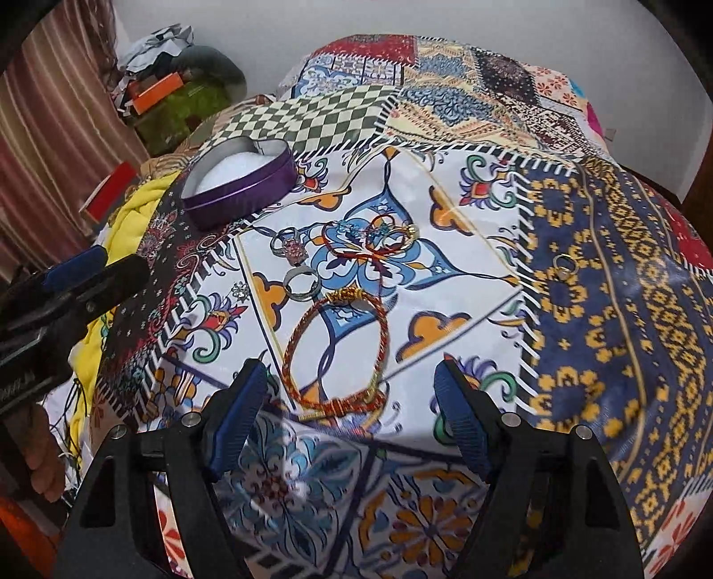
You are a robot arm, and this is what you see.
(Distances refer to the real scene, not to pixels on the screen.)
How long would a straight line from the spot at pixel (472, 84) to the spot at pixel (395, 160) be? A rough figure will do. 17 inches.
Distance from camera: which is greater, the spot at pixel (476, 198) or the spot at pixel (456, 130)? The spot at pixel (456, 130).
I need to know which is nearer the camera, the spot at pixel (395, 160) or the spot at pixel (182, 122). The spot at pixel (395, 160).
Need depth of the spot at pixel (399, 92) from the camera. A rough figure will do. 8 inches.
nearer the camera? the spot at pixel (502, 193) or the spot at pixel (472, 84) The spot at pixel (502, 193).
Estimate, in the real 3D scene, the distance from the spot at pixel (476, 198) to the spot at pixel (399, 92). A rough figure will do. 6 inches.
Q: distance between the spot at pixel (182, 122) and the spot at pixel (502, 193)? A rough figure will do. 60 inches.
